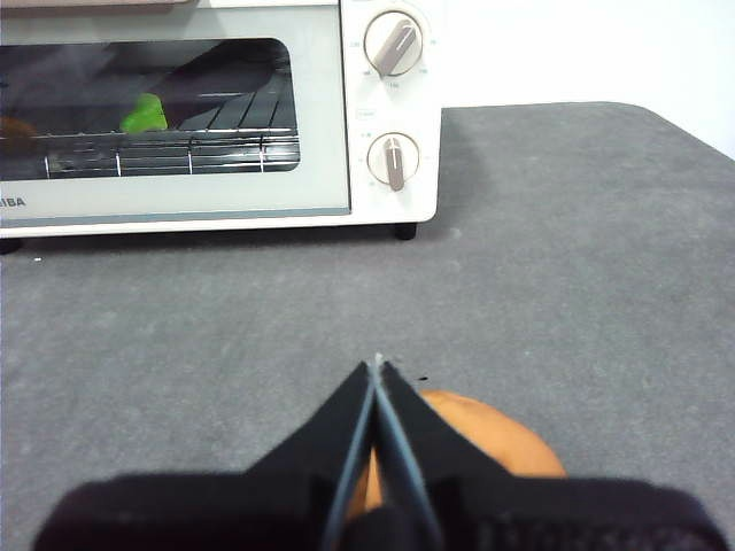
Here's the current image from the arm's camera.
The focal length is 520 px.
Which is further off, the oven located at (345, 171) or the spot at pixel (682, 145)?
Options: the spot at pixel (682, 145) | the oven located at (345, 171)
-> the spot at pixel (682, 145)
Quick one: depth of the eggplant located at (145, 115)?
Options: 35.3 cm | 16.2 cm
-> 35.3 cm
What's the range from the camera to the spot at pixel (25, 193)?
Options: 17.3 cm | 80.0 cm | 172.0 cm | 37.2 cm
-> 37.2 cm
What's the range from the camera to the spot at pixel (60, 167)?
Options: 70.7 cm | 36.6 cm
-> 36.6 cm
